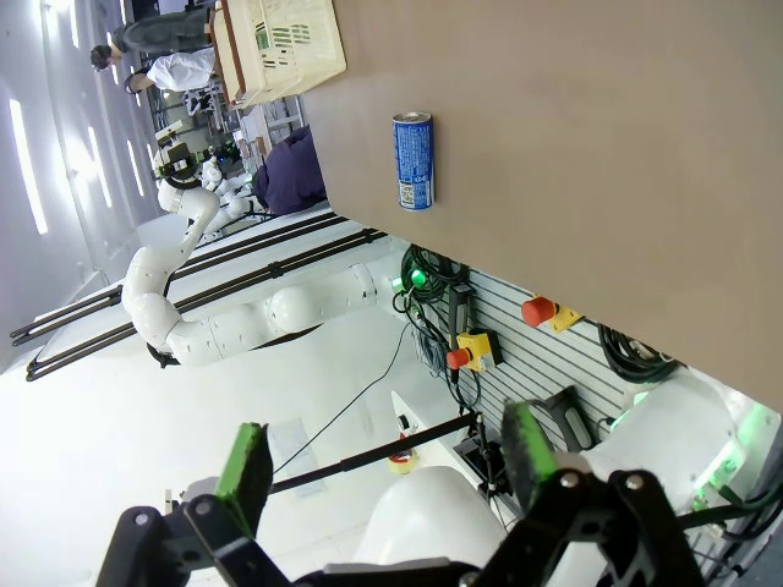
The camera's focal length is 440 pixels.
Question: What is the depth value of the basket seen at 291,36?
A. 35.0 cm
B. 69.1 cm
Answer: B. 69.1 cm

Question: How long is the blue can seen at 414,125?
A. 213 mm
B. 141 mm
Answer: B. 141 mm

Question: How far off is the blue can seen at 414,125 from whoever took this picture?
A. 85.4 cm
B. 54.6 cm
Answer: B. 54.6 cm

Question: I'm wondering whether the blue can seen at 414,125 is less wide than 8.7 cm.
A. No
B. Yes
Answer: B. Yes

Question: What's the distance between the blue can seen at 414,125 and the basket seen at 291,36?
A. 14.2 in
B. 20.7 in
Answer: A. 14.2 in

